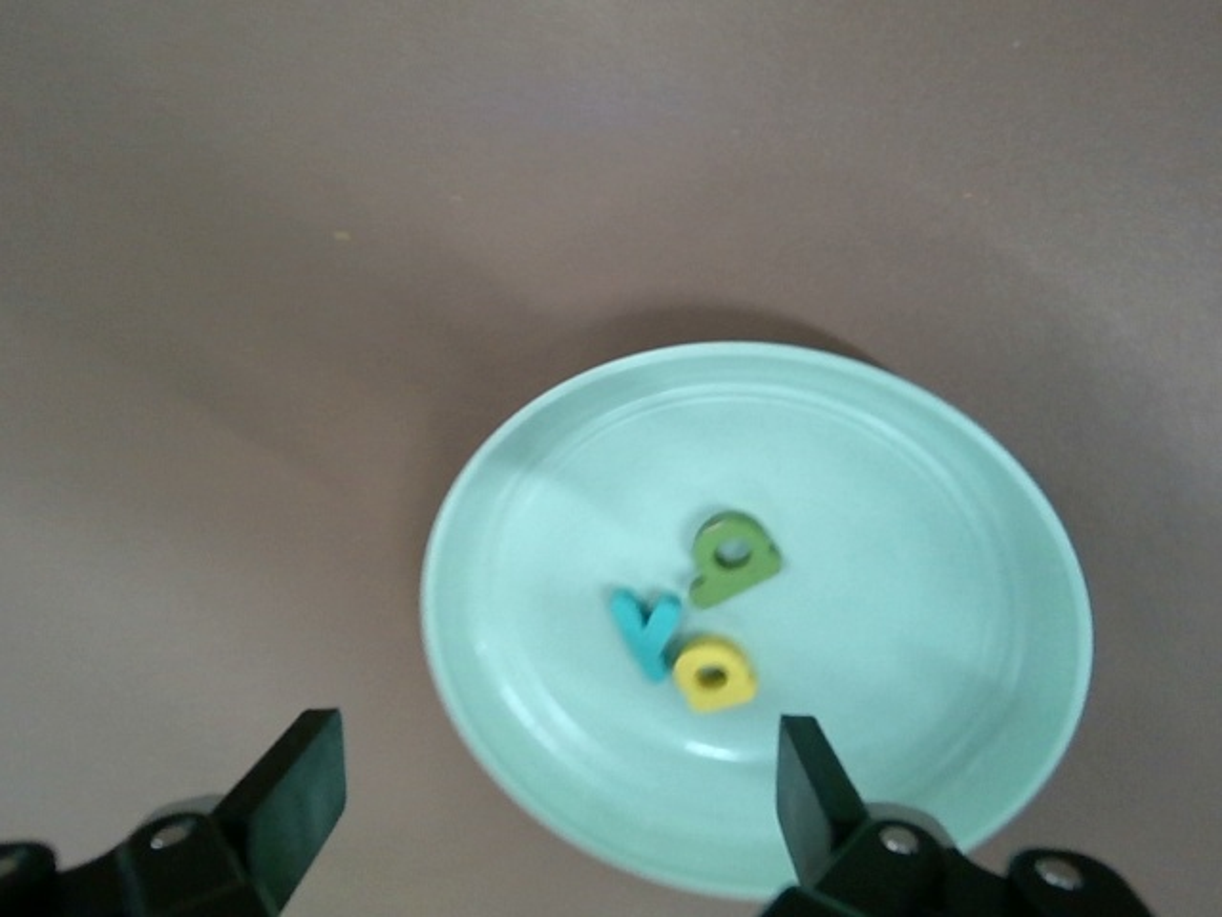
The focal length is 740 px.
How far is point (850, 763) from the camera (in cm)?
25.2
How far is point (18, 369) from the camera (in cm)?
27.0
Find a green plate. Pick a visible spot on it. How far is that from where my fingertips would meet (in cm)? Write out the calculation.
Where the fingertips would meet: pixel (567, 730), depth ≈ 16.4 cm
Green plate: pixel (957, 478), depth ≈ 20.4 cm
Ahead = object depth - fingertip depth = 20.4 - 16.4 = 4.0 cm
Right of the fingertips ≈ 10.5 cm
Down from the fingertips ≈ -5.5 cm
Total distance = √(ahead² + right² + down²) = √(4.0² + 10.5² + (-5.5)²) = 12.5 cm
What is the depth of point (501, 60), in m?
0.199
